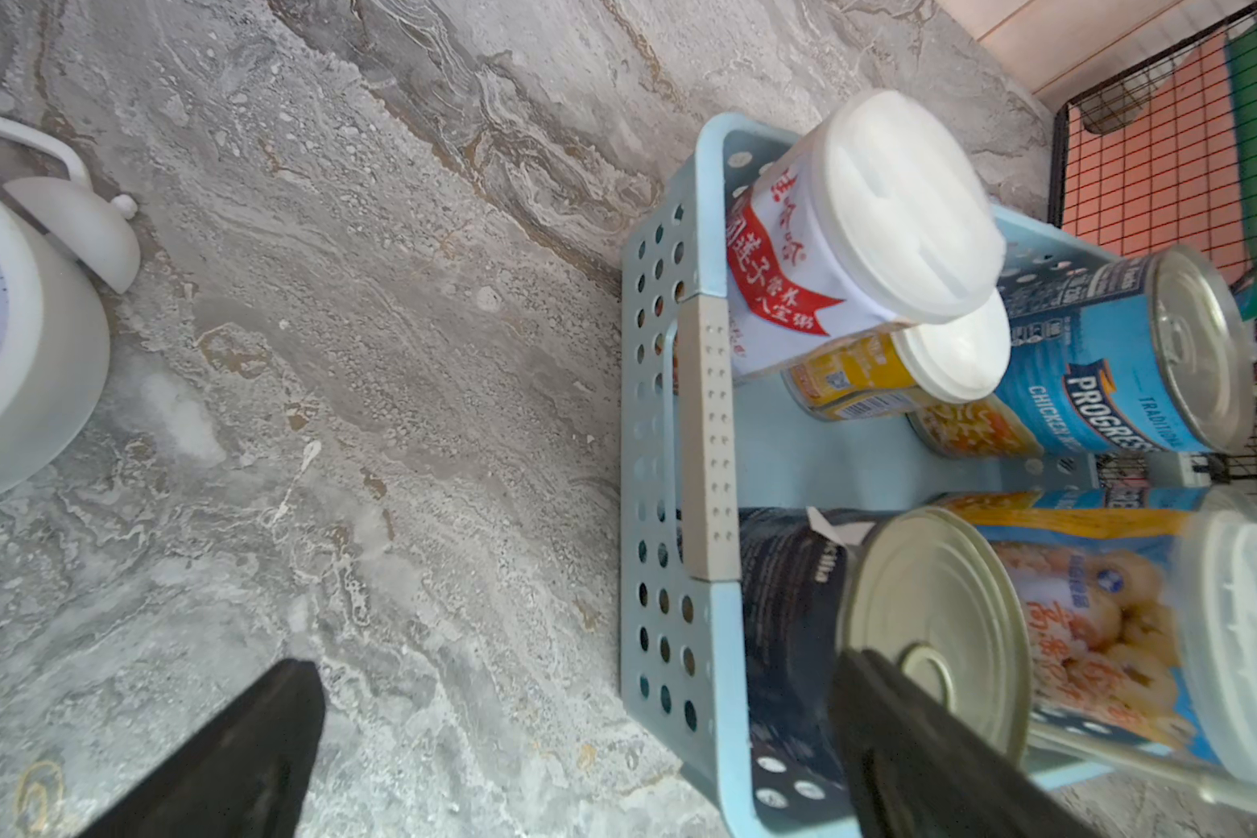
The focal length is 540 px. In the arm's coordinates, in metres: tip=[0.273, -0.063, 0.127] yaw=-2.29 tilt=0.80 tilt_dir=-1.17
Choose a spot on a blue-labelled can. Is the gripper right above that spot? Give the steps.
Blue-labelled can: pixel (1130, 372)
Where the gripper would land: (450, 583)
Offset right in the image ≈ 0.252 m
Offset up in the image ≈ 0.073 m
Image right, in the arm's axes = (cos(yaw), sin(yaw)) = (cos(-2.29), sin(-2.29)) = (-0.659, -0.752)
Image up, in the arm's axes = (-sin(yaw), cos(yaw)) = (0.752, -0.659)
Move = offset right × image right + offset up × image up = 0.252 × (-0.659, -0.752) + 0.073 × (0.752, -0.659) = (-0.111, -0.238) m
Target = tip + move = (0.273, -0.063) + (-0.111, -0.238) = (0.162, -0.301) m
Distance to move = √((-0.111)² + (-0.238)²) = 0.263 m
Lined up (within 0.02 m)? 0.263 ≥ 0.02, so no
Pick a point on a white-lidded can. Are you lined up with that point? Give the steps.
White-lidded can: pixel (861, 238)
Where the gripper would land: (450, 583)
Offset right in the image ≈ 0.078 m
Offset up in the image ≈ 0.088 m
Image right, in the arm's axes = (cos(yaw), sin(yaw)) = (cos(-2.29), sin(-2.29)) = (-0.659, -0.752)
Image up, in the arm's axes = (-sin(yaw), cos(yaw)) = (0.752, -0.659)
Move = offset right × image right + offset up × image up = 0.078 × (-0.659, -0.752) + 0.088 × (0.752, -0.659) = (0.015, -0.117) m
Target = tip + move = (0.273, -0.063) + (0.015, -0.117) = (0.288, -0.180) m
Distance to move = √(0.015² + (-0.117)²) = 0.118 m
Lined up (within 0.02 m)? 0.118 ≥ 0.02, so no
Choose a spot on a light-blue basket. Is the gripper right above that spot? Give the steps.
Light-blue basket: pixel (802, 460)
Where the gripper would land: (450, 583)
Offset right in the image ≈ 0.173 m
Offset up in the image ≈ 0.045 m
Image right, in the arm's axes = (cos(yaw), sin(yaw)) = (cos(-2.29), sin(-2.29)) = (-0.659, -0.752)
Image up, in the arm's axes = (-sin(yaw), cos(yaw)) = (0.752, -0.659)
Move = offset right × image right + offset up × image up = 0.173 × (-0.659, -0.752) + 0.045 × (0.752, -0.659) = (-0.080, -0.160) m
Target = tip + move = (0.273, -0.063) + (-0.080, -0.160) = (0.193, -0.223) m
Distance to move = √((-0.080)² + (-0.160)²) = 0.179 m
Lined up (within 0.02 m)? 0.179 ≥ 0.02, so no
